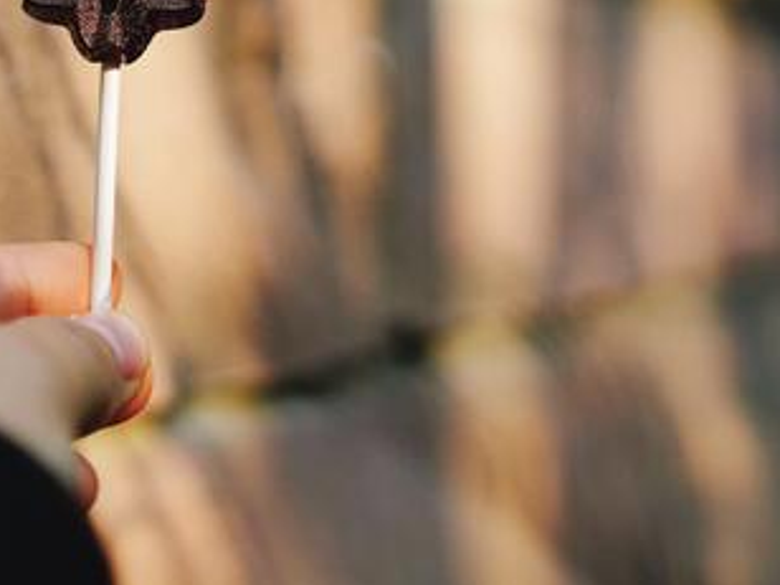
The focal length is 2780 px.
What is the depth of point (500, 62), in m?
0.821
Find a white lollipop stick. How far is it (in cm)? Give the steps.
Pixel: (105, 188)
Edges: (100, 310), (112, 67)
Size in pixels = √((112 − 100)² + (310 − 67)²) = 243 px
Actual size ≈ 4.8 cm
Distance from the camera = focal length × actual size ÷ size in pixels = 2780 × 4.8 ÷ 243 = 54.9 cm
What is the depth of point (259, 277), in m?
0.718
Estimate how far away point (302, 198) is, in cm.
73.7
